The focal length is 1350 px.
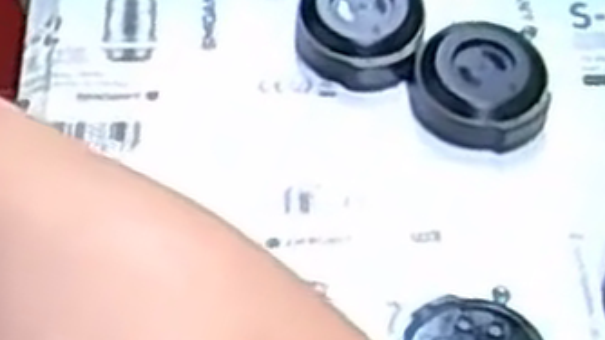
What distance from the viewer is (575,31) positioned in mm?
324

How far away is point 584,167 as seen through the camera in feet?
0.976

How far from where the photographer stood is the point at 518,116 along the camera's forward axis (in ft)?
0.971

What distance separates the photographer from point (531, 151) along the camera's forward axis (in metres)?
0.300

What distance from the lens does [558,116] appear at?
30.6 cm

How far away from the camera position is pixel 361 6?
0.314m

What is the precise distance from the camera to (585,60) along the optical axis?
31.9 cm

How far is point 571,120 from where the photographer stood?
0.307m
